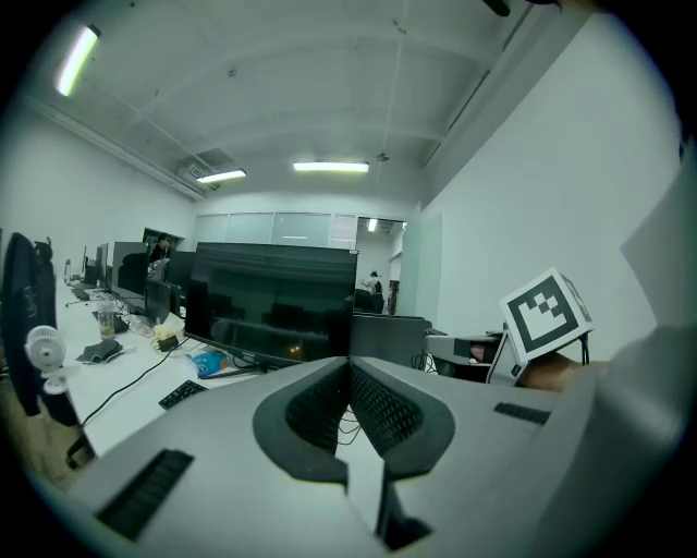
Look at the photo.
[INFO] pixel (329,347) depth from viewpoint (mm): 502
[INFO] camera-nearest of pixel (242,377) and pixel (290,195): pixel (242,377)
[INFO] distance from pixel (242,377) to pixel (285,152) (mm): 4560
[INFO] distance camera to pixel (285,152) (mm): 3279
[INFO] pixel (206,349) distance to camera (mm): 546
[INFO] camera range to pixel (429,159) (mm): 3078
